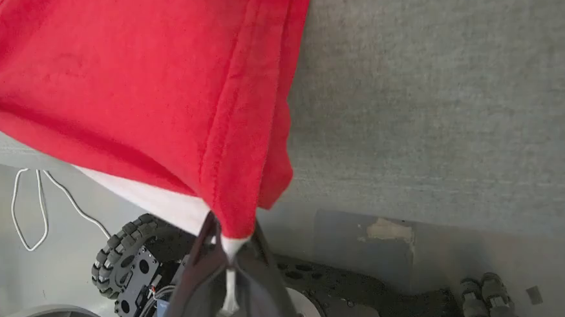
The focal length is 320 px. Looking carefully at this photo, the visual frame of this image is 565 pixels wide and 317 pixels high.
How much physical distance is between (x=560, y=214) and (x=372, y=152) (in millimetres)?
65

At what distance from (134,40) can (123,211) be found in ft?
2.447

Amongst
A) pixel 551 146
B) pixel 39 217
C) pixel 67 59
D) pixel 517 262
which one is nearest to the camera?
pixel 551 146

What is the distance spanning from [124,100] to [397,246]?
40.9 cm

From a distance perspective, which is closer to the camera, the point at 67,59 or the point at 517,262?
the point at 67,59

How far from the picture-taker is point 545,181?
12.0cm

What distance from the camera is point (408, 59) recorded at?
13.2 centimetres

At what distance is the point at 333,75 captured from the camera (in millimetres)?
145

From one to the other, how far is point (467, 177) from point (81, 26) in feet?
0.680

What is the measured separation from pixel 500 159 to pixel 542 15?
0.156 feet

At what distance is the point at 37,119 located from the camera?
18.3 centimetres

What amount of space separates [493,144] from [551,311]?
1.234ft

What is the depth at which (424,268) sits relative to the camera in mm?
439

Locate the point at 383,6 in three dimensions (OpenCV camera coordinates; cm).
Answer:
(3.8, -5.9, 13.2)

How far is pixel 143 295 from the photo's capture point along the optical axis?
0.482m

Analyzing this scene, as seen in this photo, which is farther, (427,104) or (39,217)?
(39,217)

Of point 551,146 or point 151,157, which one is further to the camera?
point 151,157

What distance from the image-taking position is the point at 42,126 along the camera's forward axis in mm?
179

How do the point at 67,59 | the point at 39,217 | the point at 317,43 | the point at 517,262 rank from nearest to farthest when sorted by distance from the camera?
the point at 317,43 → the point at 67,59 → the point at 517,262 → the point at 39,217

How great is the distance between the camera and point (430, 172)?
13.6cm

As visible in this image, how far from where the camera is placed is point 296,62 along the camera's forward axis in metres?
0.142

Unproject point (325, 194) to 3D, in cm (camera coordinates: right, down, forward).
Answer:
(2.0, 1.7, 15.6)

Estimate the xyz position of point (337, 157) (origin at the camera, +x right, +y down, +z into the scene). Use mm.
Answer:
(24, 0, 151)
